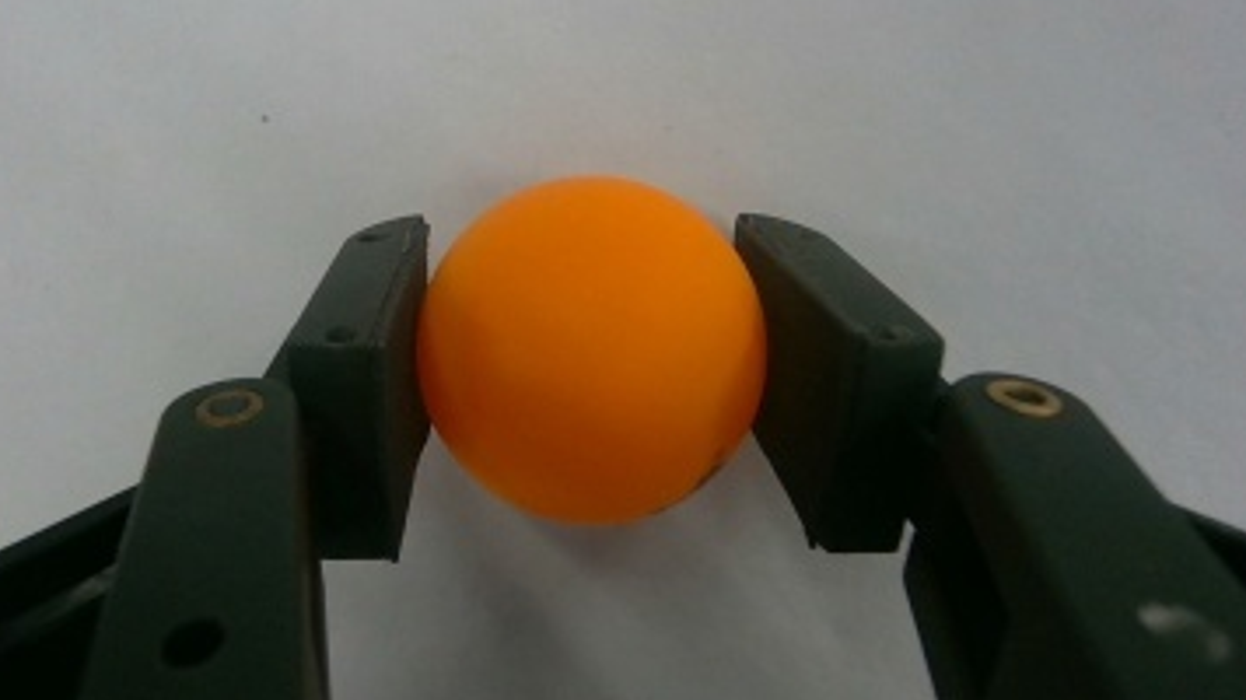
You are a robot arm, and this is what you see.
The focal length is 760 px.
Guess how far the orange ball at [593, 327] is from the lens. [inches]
It's roughly 3.3 in from the lens.
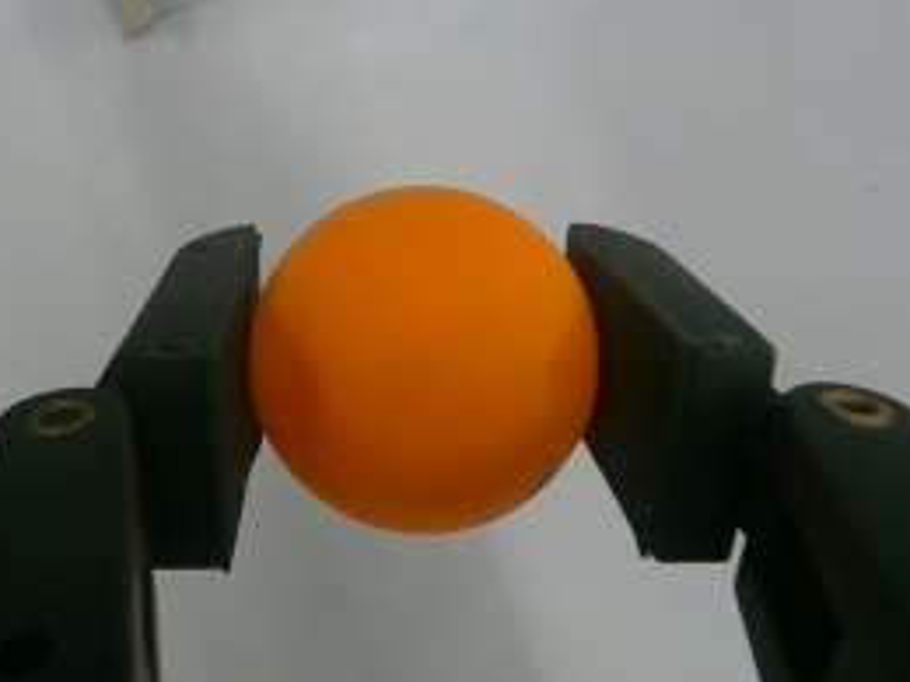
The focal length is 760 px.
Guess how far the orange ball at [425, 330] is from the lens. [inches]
It's roughly 3.4 in from the lens.
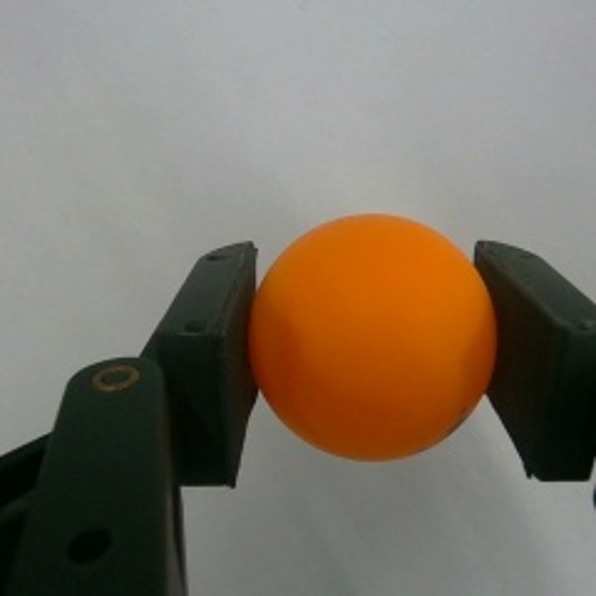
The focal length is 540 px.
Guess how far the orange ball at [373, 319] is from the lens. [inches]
It's roughly 3.4 in from the lens.
